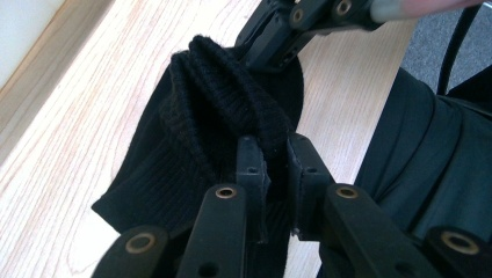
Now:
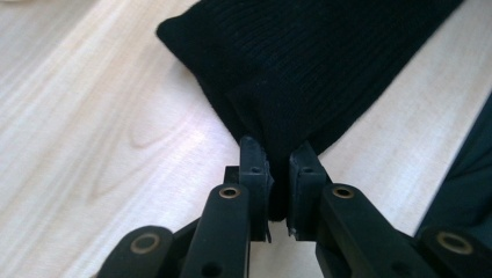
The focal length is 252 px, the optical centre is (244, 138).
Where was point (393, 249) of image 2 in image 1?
on the gripper
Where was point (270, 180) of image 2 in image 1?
on the gripper
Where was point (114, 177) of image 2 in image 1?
out of view
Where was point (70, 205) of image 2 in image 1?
out of view
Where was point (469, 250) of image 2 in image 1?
on the gripper
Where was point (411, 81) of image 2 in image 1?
hidden
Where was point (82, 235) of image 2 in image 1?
out of view
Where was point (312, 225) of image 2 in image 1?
on the gripper
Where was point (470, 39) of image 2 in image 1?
[340, 135]
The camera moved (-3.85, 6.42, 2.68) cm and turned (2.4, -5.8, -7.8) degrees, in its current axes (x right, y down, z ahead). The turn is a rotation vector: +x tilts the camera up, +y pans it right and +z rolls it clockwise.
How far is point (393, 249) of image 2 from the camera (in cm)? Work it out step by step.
Match in image 1: it moves with the camera, so can't triangulate
Depth by eye ≈ 5.1 cm
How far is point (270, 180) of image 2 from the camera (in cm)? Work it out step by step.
Match in image 1: it moves with the camera, so can't triangulate
Depth by eye ≈ 8.2 cm
